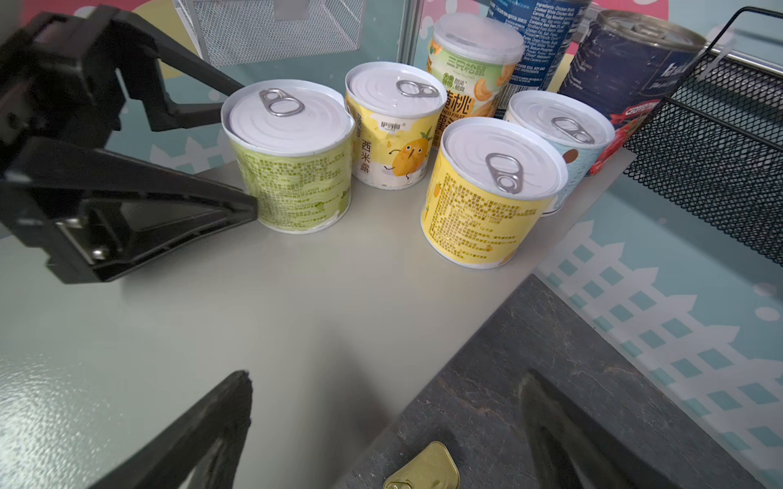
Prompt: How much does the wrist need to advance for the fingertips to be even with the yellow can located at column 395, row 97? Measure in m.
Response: 0.152 meters forward.

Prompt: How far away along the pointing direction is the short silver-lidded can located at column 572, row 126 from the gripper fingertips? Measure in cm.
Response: Looks like 14.8 centimeters.

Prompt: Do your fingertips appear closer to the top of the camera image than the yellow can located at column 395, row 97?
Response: No.

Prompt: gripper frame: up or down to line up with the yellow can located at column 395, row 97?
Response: You'd move up.

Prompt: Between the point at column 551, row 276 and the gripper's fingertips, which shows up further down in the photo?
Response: In the photo, the gripper's fingertips appear further down.

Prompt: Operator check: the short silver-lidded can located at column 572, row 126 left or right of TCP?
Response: The answer is right.

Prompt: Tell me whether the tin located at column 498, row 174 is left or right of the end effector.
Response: Going by the photo, right.

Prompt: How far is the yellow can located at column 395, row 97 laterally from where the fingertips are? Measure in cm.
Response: Looks like 1.0 centimeters right.

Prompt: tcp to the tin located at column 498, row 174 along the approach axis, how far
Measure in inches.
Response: The tin located at column 498, row 174 is 3.5 inches ahead.

